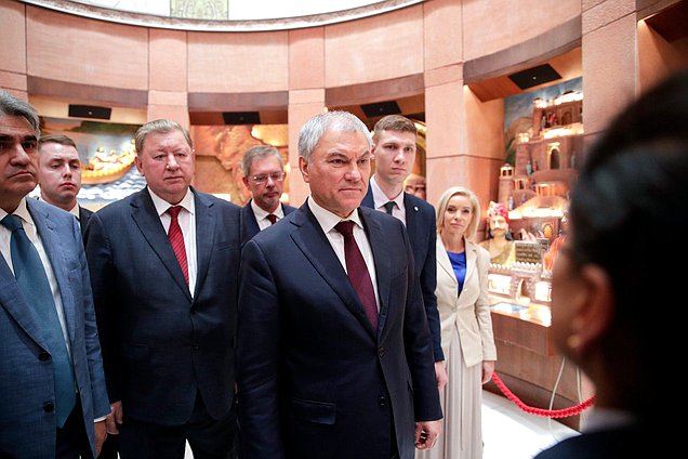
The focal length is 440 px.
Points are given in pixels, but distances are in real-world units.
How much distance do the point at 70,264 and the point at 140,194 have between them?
21.6 inches

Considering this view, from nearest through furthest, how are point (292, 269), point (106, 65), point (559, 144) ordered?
point (292, 269), point (559, 144), point (106, 65)

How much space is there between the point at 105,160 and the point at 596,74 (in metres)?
7.98

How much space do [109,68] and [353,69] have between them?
399 centimetres

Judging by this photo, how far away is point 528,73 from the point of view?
5465 mm

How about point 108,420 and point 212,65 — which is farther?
point 212,65

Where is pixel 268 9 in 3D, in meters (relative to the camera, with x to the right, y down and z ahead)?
(-1.29, -3.77, 7.59)

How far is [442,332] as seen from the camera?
2.91m

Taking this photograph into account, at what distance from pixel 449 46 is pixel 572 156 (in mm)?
6393

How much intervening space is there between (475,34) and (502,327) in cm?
393

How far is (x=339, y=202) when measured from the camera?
5.41 feet

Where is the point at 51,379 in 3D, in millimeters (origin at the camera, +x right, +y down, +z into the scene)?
(-1044, 534, 1581)

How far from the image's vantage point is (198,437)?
2.14 m

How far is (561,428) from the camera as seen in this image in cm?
402

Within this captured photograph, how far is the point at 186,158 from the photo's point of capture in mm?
2293

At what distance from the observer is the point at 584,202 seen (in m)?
0.39

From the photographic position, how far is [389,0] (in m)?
6.77

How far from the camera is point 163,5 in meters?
7.48

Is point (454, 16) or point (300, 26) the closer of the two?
point (454, 16)

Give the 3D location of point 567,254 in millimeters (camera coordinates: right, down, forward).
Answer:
(203, 23, 402)

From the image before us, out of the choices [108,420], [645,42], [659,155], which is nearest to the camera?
[659,155]

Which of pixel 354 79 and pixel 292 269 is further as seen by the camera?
pixel 354 79

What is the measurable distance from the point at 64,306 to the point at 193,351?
58 centimetres
